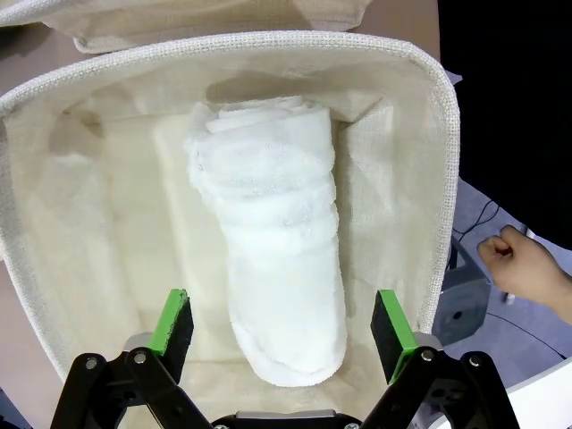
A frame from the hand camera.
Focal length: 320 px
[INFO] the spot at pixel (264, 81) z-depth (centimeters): 17.9
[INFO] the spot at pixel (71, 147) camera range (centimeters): 17.7
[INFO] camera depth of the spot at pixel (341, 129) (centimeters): 23.2
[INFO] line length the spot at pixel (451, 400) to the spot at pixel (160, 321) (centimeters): 10.8
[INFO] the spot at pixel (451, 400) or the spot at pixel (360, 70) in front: spot at pixel (451, 400)
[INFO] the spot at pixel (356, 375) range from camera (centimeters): 27.4
